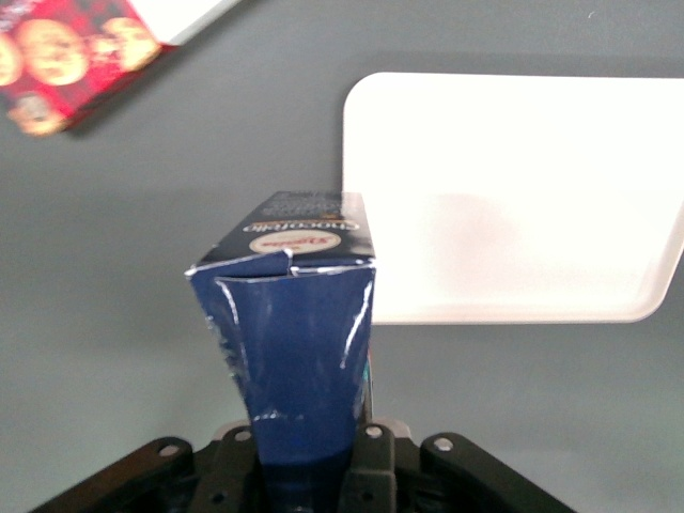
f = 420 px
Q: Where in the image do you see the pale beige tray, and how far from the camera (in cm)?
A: (513, 192), 36.4 cm
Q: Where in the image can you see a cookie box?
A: (305, 342)
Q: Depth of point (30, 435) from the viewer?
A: 47.6 cm.
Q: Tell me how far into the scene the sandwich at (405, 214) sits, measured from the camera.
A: This photo doesn't show any sandwich.
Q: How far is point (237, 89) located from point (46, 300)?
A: 28.4 cm.
